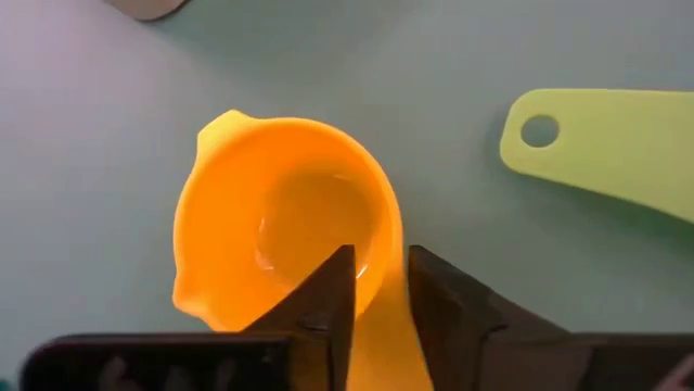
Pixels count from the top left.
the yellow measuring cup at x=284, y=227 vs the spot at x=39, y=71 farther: The spot at x=39, y=71.
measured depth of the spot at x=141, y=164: 17 cm.
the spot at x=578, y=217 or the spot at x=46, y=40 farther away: The spot at x=46, y=40.
